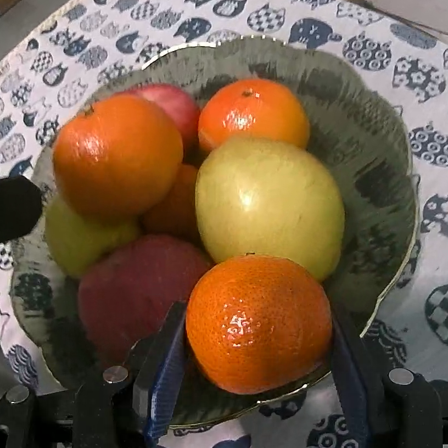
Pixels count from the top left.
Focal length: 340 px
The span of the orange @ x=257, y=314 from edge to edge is 4.4cm.
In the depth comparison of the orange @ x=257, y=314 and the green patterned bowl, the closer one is the orange.
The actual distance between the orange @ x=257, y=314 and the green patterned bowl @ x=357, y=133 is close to 14.4cm.
